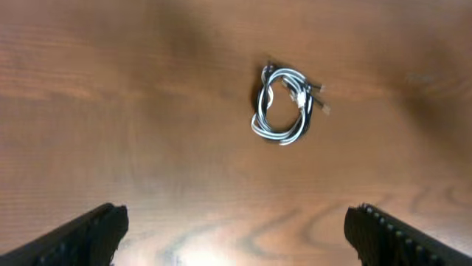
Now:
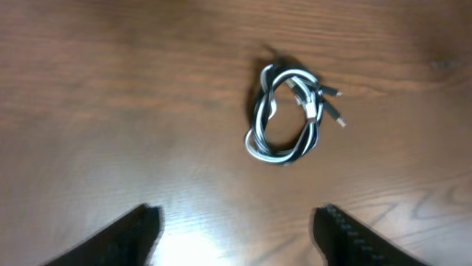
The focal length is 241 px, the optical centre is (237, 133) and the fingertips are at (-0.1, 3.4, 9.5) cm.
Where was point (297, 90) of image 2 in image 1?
[290, 88]
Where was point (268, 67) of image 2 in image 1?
[266, 67]
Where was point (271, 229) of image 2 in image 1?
[274, 200]
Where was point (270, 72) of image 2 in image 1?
[268, 70]
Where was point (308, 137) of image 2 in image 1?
[301, 122]
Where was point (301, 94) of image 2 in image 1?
[293, 90]
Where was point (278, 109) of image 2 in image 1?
[276, 100]
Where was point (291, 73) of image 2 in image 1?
[283, 71]
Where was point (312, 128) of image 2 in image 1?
[304, 116]
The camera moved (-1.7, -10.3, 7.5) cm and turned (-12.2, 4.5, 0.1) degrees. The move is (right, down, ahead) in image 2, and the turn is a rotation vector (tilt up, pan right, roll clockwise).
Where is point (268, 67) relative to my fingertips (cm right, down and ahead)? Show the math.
Same point in image 1: (266, 67)
Lens distortion: small
Without the rotation = (266, 67) rotated by (12.2, -4.5, -0.1) degrees = (248, 8)
Disparity in y = 8 - 67 = -59 px
Pixels from centre = 8 - 133 = -125 px
Depth = (focal length * move down - pixels from centre * move ahead) / disparity = (241 * (-10.3) - (-125) * 7.5) / (-59) = (-2482.3 - (-937.5)) / (-59) = -1544.8 / (-59) = 26.2 cm
Right of the camera = (x - centre x) * depth / focal length = (268 - 237) * 26.2 / 241 = 3.4 cm
Down from the camera = (y - centre y) * depth / focal length = (67 - 133) * 26.2 / 241 = -7.2 cm
Offset = (right, down, depth) - fingertips = (3.4, -7.2, 26.2) - (-0.1, 3.4, 9.5) = (3.5, -10.6, 16.7) cm
Would the fingertips close on that exact spot? no
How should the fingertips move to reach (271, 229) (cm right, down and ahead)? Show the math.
Same point in image 1: (274, 200)
Lens distortion: small
Without the rotation = (274, 200) rotated by (12.2, -4.5, -0.1) degrees = (254, 147)
Disparity in y = 147 - 229 = -82 px
Pixels from centre = 147 - 133 = 14 px
Depth = (focal length * move down - pixels from centre * move ahead) / disparity = (241 * (-10.3) - 14 * 7.5) / (-82) = (-2482.3 - 105) / (-82) = -2587.3 / (-82) = 31.6 cm
Right of the camera = (x - centre x) * depth / focal length = (271 - 237) * 31.6 / 241 = 4.5 cm
Down from the camera = (y - centre y) * depth / focal length = (229 - 133) * 31.6 / 241 = 12.6 cm
Offset = (right, down, depth) - fingertips = (4.5, 12.6, 31.6) - (-0.1, 3.4, 9.5) = (4.6, 9.2, 22.1) cm
Would the fingertips close on that exact spot? no
